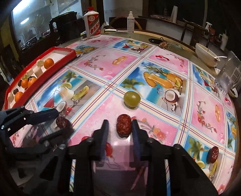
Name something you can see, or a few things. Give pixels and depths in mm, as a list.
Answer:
- green grape (132, 98): 133 mm
- flowery tablecloth (166, 105): 145 mm

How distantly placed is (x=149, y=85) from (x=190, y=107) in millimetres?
96

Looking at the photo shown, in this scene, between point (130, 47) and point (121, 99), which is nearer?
point (121, 99)

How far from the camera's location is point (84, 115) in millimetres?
136

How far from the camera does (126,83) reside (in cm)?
17.7

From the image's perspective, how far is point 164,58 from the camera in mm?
247

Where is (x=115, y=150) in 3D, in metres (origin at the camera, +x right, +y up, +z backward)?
(-0.005, -0.065, -0.107)

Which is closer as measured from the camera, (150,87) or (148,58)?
(150,87)

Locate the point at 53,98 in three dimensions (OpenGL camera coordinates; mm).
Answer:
(-137, 2, -157)

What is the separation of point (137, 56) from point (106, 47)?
12.3 cm

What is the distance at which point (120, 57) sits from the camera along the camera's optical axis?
0.793 ft

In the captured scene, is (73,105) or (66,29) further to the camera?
(66,29)

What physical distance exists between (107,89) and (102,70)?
6.3cm

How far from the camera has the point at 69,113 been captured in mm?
138

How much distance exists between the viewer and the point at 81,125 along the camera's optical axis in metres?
0.13

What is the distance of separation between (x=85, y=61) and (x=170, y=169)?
11.07 inches

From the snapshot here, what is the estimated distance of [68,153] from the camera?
0.06m

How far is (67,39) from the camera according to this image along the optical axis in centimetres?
45.1
